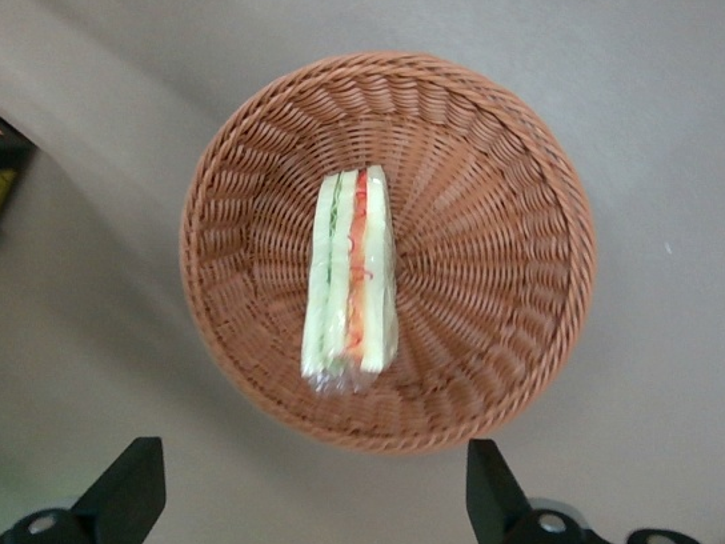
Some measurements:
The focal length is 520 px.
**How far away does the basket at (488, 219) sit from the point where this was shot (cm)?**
38.3 centimeters

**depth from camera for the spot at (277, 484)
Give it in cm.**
49.6 centimeters

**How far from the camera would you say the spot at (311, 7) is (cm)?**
37.2 centimeters

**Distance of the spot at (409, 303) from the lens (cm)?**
40.8 centimeters

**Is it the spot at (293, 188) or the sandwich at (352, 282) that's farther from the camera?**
the spot at (293, 188)

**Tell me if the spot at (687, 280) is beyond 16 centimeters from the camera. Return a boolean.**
true

